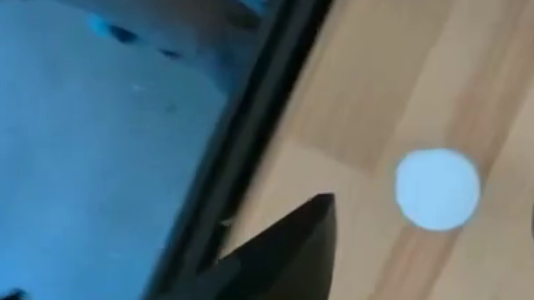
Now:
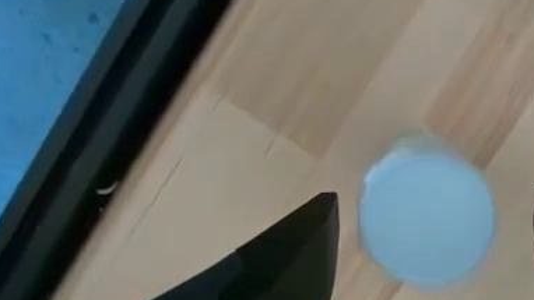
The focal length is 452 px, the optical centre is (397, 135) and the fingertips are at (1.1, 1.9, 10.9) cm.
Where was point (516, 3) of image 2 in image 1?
[495, 43]
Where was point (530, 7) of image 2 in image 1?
[506, 44]
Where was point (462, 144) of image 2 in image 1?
[471, 154]
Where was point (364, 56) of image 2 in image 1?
[393, 99]
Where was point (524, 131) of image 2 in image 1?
[516, 137]
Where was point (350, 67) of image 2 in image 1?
[384, 108]
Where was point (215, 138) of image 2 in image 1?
[297, 173]
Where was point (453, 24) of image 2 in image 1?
[453, 66]
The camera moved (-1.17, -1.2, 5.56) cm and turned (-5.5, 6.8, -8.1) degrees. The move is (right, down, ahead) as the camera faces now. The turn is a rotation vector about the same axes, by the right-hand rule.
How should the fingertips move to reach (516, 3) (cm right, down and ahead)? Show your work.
In image 1: (495, 43)
Lens distortion: small
With the camera's turn undone = (495, 43) rotated by (5.5, -6.8, 8.1) degrees = (457, 10)
Disparity in x = 457 - 516 = -59 px
Pixels from centre = 457 - 397 = 60 px
Depth = (focal length · move right - pixels from centre · move ahead) / disparity = (452 · (-1.17) - 60 · 5.56) / (-59) = (-528.84 - 333.6) / (-59) = -862.44 / (-59) = 14.6 cm
Right of the camera = (x - centre x) · depth / focal length = (516 - 397) · 14.6 / 452 = 3.8 cm
Down from the camera = (y - centre y) · depth / focal length = (3 - 135) · 14.6 / 452 = -4.3 cm
Offset = (right, down, depth) - fingertips = (3.8, -4.3, 14.6) - (1.1, 1.9, 10.9) = (2.7, -6.2, 3.7) cm
Would the fingertips close on that exact spot? no
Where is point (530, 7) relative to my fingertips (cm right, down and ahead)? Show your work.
In image 1: (506, 44)
Lens distortion: small
With the camera's turn undone = (506, 44) rotated by (5.5, -6.8, 8.1) degrees = (467, 13)
Disparity in x = 467 - 530 = -63 px
Pixels from centre = 467 - 397 = 70 px
Depth = (focal length · move right - pixels from centre · move ahead) / disparity = (452 · (-1.17) - 70 · 5.56) / (-63) = (-528.84 - 389.2) / (-63) = -918.04 / (-63) = 14.6 cm
Right of the camera = (x - centre x) · depth / focal length = (530 - 397) · 14.6 / 452 = 4.3 cm
Down from the camera = (y - centre y) · depth / focal length = (7 - 135) · 14.6 / 452 = -4.1 cm
Offset = (right, down, depth) - fingertips = (4.3, -4.1, 14.6) - (1.1, 1.9, 10.9) = (3.2, -6.0, 3.7) cm
Would the fingertips close on that exact spot? no
